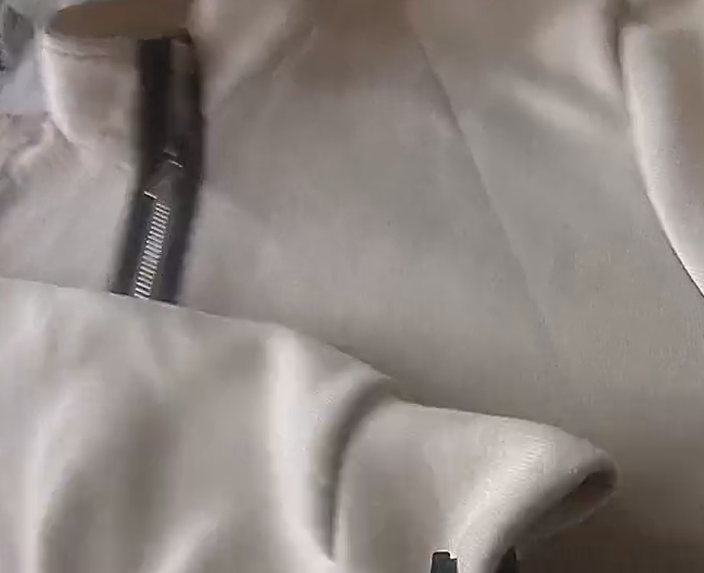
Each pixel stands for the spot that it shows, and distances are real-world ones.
The segment joining point 319,78 and point 628,174 has a length of 14.1cm.
The estimated depth of point 40,549 from the camera is 20.0cm.
From point 698,418 to point 523,555 it is 5.2cm.
Point 523,555 lies at roughly 14.1cm from the camera.
Measured point to point, point 500,111 and point 40,549 are 21.7cm apart.
The camera is separated from point 698,418 by 13.6cm.
The distance from the camera to point 319,78 is 27.1cm.
